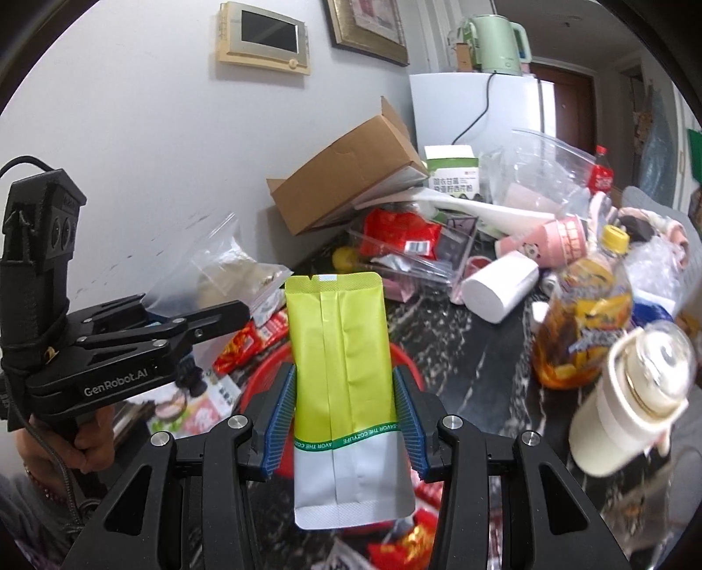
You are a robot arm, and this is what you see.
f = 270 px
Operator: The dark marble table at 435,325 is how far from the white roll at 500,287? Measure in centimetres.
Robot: 11 centimetres.
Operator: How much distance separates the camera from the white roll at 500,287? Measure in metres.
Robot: 0.33 metres.
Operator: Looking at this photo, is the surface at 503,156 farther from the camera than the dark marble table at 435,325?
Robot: Yep.
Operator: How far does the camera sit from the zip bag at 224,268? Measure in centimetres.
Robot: 15 centimetres.
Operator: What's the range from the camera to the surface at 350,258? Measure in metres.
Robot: 0.48 metres.
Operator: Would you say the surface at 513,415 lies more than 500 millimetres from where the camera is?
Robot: Nope.
